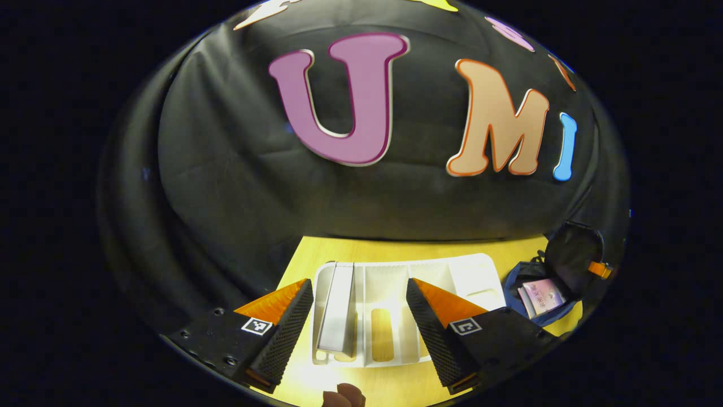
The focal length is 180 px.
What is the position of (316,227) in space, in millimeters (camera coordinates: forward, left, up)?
(492, 125, -65)

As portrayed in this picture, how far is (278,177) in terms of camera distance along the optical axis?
15.29 inches

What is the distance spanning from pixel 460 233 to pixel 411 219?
18.3 centimetres

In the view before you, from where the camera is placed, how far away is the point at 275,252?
51.8cm

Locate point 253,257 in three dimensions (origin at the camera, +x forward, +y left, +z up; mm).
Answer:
(476, 335, -180)

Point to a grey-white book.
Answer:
(338,308)

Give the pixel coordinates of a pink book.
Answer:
(540,297)

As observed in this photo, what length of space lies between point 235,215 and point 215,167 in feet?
0.516

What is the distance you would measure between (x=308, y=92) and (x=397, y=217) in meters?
0.382

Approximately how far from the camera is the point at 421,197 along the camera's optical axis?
1.323 ft

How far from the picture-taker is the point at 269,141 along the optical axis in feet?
1.091

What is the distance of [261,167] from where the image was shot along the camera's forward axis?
36.7cm

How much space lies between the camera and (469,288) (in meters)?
0.222

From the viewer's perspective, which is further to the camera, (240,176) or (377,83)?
(240,176)

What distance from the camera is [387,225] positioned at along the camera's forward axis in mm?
476

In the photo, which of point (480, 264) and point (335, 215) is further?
point (335, 215)

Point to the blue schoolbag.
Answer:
[517,280]

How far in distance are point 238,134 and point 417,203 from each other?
0.463 m

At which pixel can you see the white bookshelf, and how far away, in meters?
[431,278], 0.291 meters

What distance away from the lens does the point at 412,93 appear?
25.5cm

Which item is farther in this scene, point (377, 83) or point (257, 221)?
point (257, 221)
